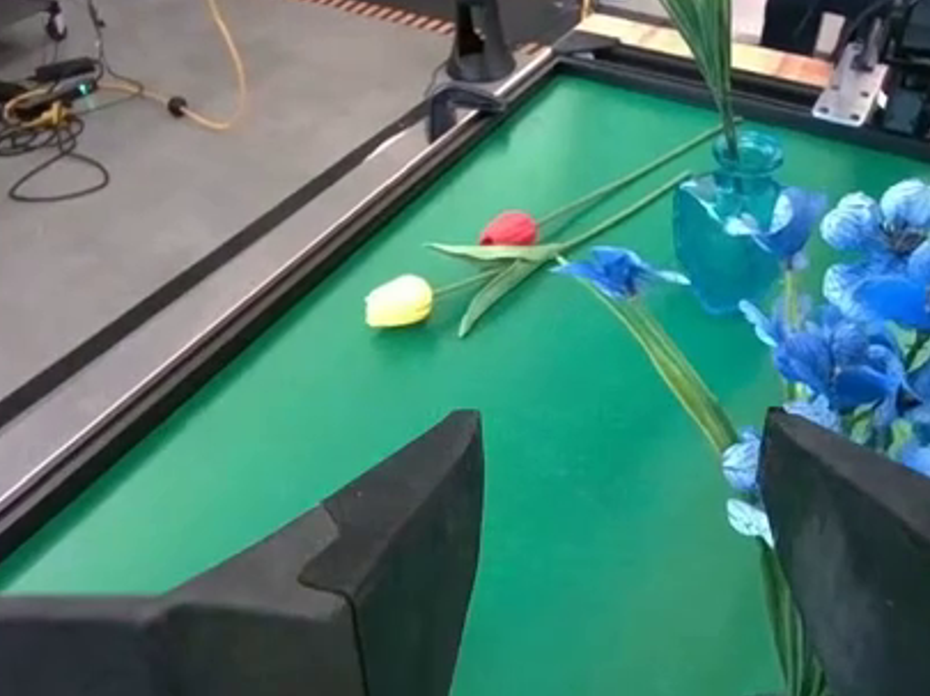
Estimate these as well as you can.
If you stood opposite the camera facing the lens, which side is the blue vase on, right or left?
Left.
From the camera's view, which side of the yellow bud should I push, left or right, to slide it toward the blue vase?
Left.
If the image gets a direction arrow showing which way the yellow bud must move to reach the gripper, does it point left or right?
Right.
